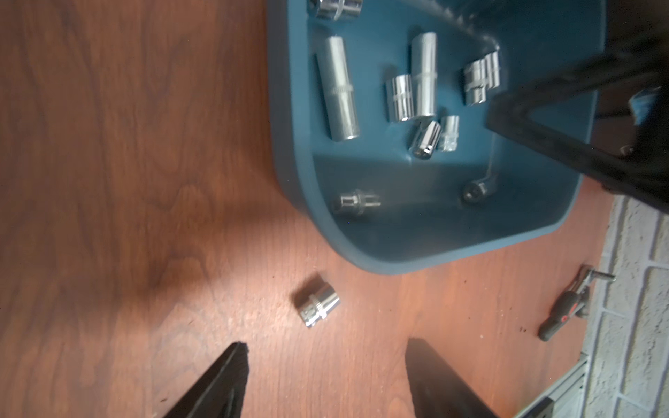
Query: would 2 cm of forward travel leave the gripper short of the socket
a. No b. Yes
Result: b.
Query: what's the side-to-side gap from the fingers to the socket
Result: 0.8 cm to the left
